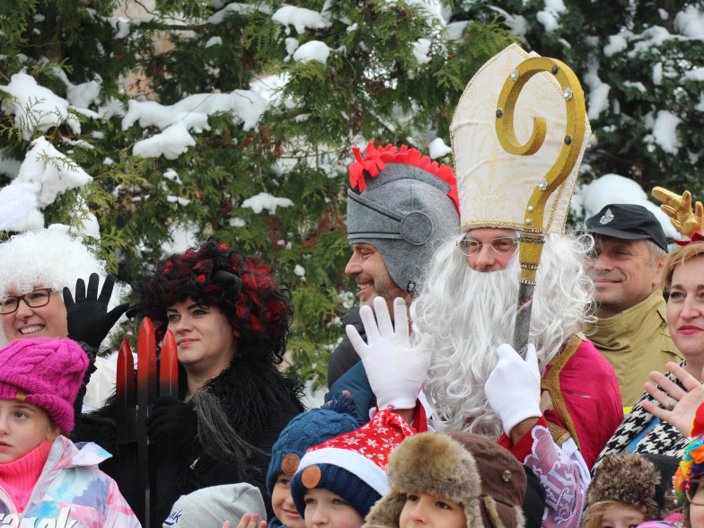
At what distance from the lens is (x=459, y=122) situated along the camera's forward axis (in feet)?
25.1

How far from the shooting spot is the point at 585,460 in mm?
6736

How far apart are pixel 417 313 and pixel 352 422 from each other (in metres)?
0.83

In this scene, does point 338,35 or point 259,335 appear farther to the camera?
point 338,35

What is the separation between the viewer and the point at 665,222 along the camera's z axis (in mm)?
15777

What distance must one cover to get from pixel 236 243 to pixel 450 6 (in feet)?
13.4

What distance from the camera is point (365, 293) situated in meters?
9.01

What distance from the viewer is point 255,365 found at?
27.7 feet

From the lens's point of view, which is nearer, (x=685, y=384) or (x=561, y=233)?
(x=685, y=384)

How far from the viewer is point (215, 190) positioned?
47.6 ft

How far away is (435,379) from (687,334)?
2.88 feet

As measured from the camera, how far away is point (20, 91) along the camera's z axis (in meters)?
13.5

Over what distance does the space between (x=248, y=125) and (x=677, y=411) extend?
351 inches

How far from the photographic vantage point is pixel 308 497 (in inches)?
243

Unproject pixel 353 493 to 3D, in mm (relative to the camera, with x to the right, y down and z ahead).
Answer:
(4, 679, 6083)

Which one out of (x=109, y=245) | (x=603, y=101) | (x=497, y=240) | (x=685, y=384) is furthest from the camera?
(x=603, y=101)

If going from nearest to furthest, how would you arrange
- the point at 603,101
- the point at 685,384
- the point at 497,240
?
the point at 685,384 < the point at 497,240 < the point at 603,101

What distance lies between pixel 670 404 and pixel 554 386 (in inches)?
28.7

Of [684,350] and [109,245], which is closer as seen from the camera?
[684,350]

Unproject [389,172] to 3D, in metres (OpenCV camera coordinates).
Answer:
(0.17, -0.42, 9.45)

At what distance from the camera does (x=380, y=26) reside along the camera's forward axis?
13.7 m

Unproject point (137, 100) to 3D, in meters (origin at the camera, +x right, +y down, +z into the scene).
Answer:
(-1.56, -1.20, 15.04)

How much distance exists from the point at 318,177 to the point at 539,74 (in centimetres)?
764
